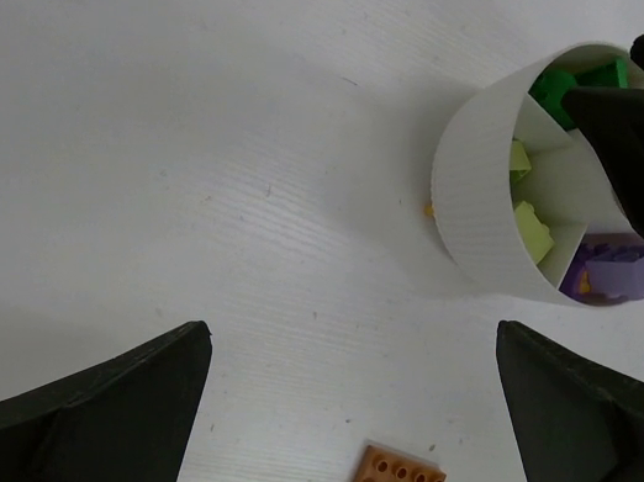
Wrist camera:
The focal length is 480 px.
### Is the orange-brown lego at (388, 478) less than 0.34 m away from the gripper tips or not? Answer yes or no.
Yes.

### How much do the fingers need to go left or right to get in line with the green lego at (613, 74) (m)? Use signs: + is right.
0.148

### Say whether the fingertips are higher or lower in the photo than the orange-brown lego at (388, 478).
Higher.

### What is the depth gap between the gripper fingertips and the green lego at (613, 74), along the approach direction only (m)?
0.184

